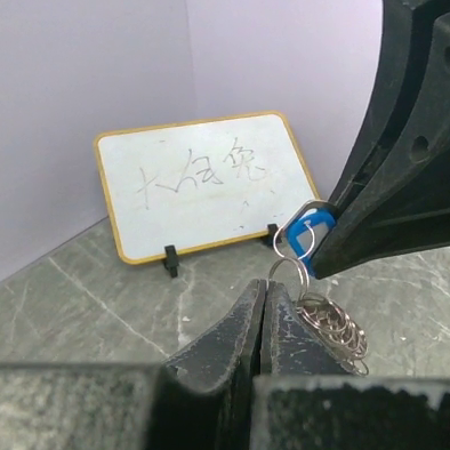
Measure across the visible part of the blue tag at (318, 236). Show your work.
True span ≈ 2.2 cm
Edge pixels: (295, 254), (333, 226)
Apparent span = √((333 - 295)² + (254 - 226)²) = 47 px
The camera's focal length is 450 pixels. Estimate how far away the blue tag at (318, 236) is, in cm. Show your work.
Distance from the camera = focal length · true span / apparent span = 450 · 2.2 / 47 = 21.1 cm
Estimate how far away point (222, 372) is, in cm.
7.6
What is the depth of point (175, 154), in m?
0.661
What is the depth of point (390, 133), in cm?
17.6
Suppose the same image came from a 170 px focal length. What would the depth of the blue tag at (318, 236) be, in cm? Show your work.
Distance from the camera = focal length · true span / apparent span = 170 · 2.2 / 47 = 8.0 cm
